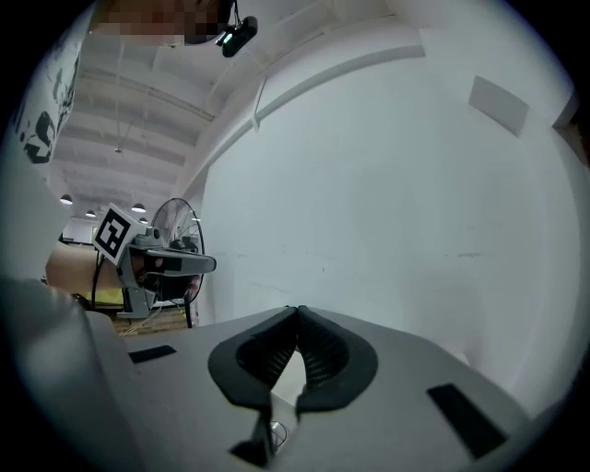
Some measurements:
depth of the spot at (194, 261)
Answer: About 182 millimeters.
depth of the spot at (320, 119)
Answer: About 626 millimeters.
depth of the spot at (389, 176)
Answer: About 421 millimeters.
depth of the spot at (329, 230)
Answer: About 540 millimeters.
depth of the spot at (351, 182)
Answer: About 506 millimeters.
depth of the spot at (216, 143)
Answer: About 1509 millimeters.
